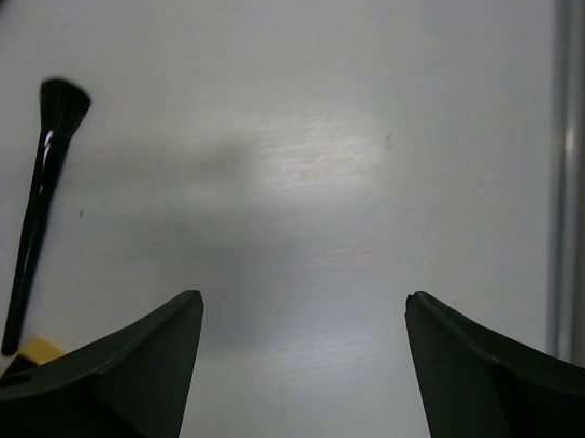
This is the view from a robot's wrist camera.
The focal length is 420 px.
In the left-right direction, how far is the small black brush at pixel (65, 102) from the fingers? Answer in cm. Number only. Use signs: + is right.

-13.6

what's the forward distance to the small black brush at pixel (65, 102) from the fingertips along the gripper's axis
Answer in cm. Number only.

13.5

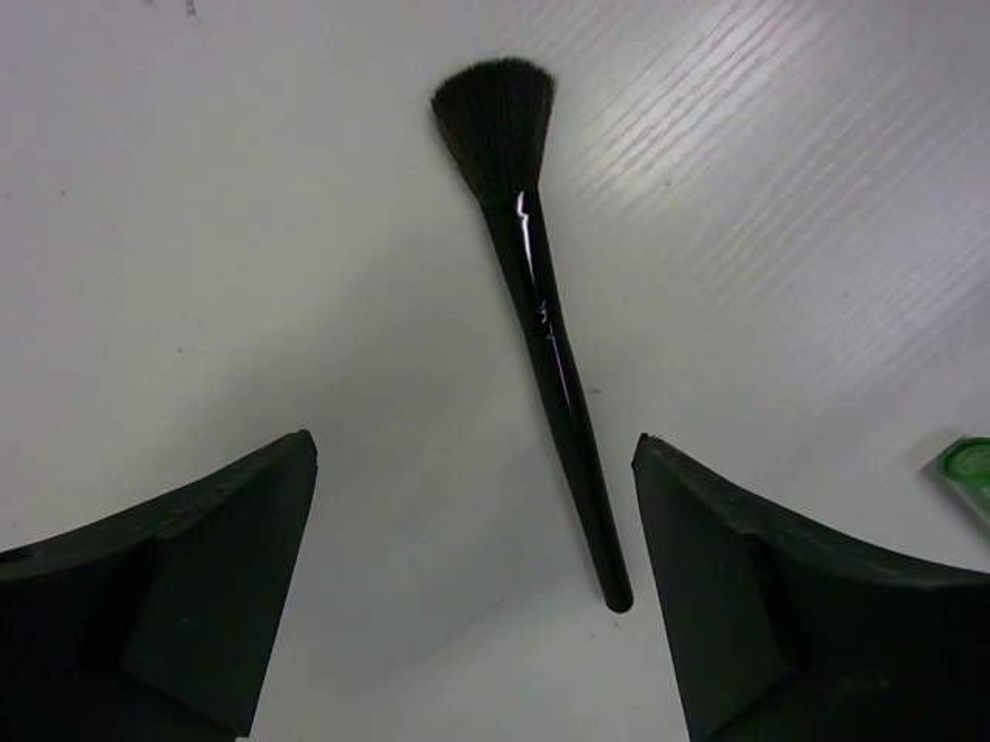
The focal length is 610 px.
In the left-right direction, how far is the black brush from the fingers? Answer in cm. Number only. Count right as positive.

+0.5

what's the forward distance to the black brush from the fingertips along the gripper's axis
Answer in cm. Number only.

9.6

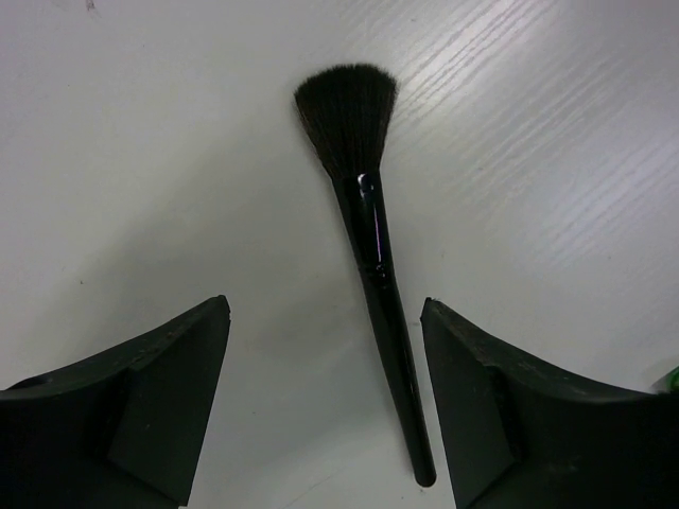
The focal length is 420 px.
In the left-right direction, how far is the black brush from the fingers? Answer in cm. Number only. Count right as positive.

+0.8

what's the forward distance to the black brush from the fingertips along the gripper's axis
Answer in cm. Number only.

5.8

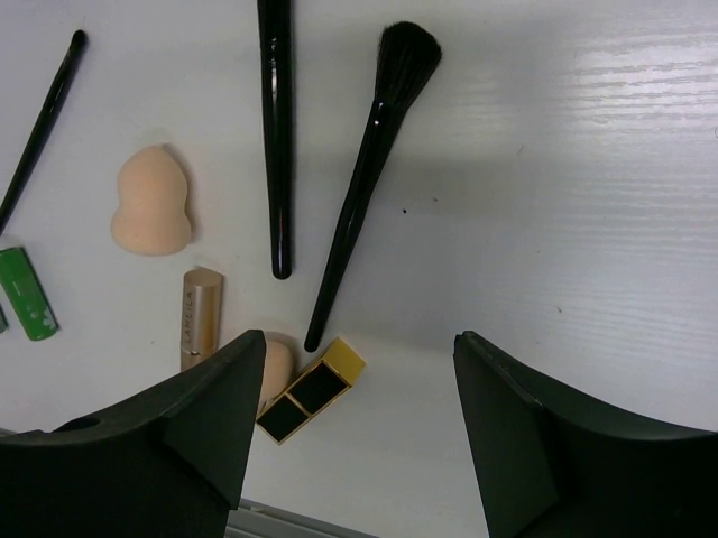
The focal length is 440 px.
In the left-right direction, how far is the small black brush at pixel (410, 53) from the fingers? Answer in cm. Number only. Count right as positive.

+2.1

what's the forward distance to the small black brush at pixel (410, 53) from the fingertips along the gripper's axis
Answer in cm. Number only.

10.0

